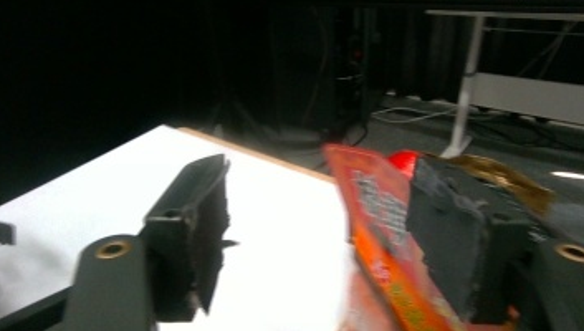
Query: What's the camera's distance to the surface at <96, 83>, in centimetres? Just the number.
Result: 127.8
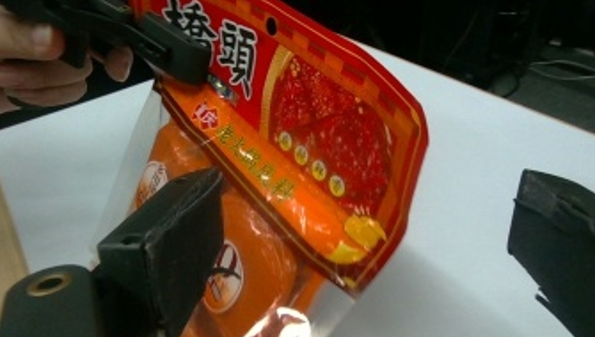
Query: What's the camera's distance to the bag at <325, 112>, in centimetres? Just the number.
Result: 16.7
